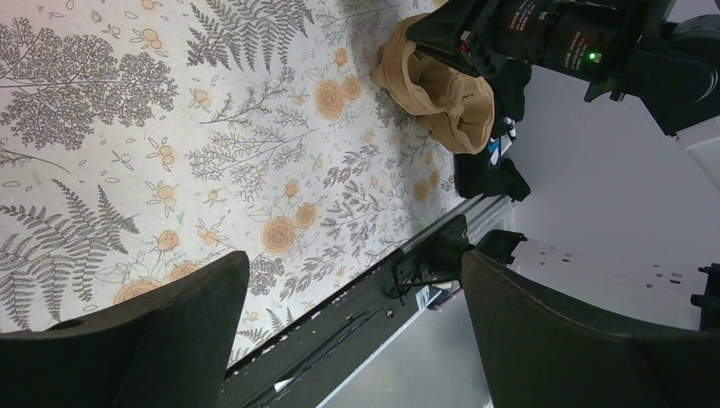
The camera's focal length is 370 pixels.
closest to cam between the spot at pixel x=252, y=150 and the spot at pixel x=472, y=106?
The spot at pixel x=252, y=150.
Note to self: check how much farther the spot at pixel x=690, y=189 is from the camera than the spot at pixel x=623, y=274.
Around 196 mm.
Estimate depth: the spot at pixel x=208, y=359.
Around 109 mm.
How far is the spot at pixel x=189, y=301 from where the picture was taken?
Around 97 mm.
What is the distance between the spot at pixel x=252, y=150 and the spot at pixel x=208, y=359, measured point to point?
Around 299 mm.
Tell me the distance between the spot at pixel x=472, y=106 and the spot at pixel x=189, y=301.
Around 524 mm.
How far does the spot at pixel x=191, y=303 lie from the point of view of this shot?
Around 98 mm.
